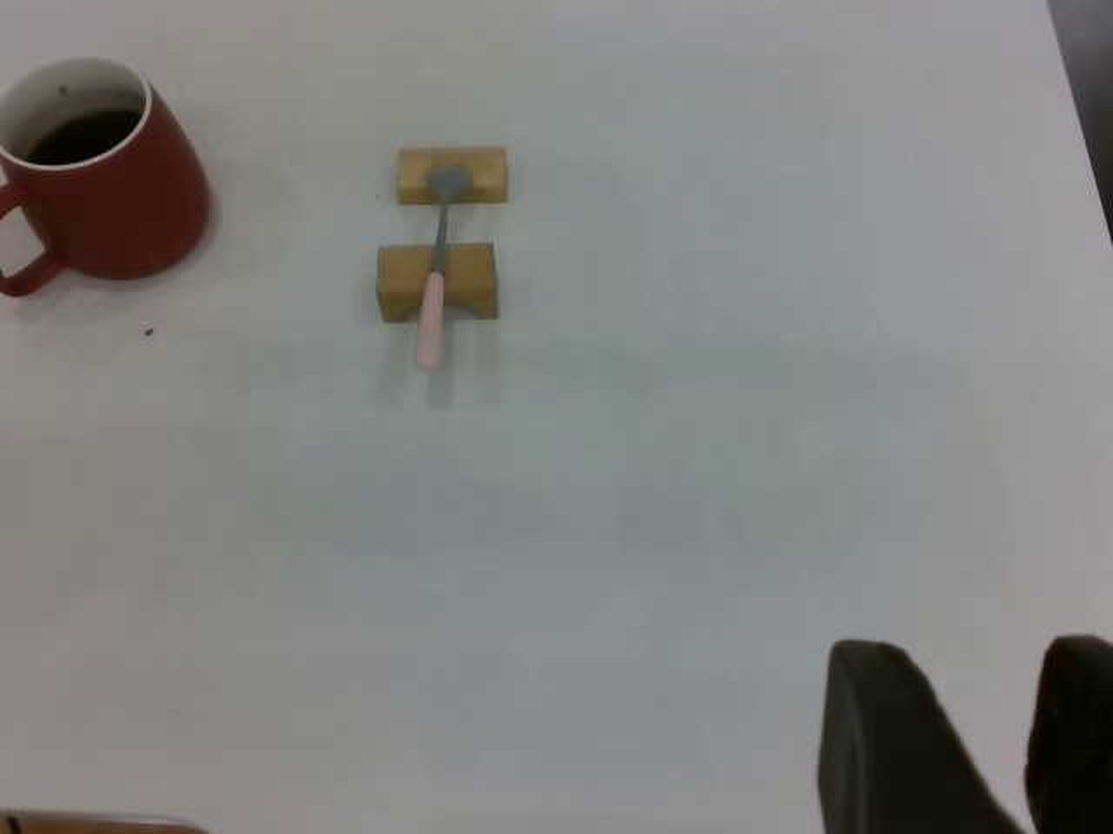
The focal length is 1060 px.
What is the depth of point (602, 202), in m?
0.616
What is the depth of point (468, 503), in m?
0.522
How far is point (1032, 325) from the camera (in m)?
0.575
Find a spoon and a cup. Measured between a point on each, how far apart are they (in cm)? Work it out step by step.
Spoon: at (435, 278), depth ≈ 55.0 cm
Cup: at (105, 172), depth ≈ 52.4 cm
Gap in the image plane ≈ 16.6 cm
Depth gap = 55.0 − 52.4 = 2.6 cm
Straight-line distance = √(gap in the image plane² + depth gap²) = √(16.6² + 2.6²) = 16.8 cm
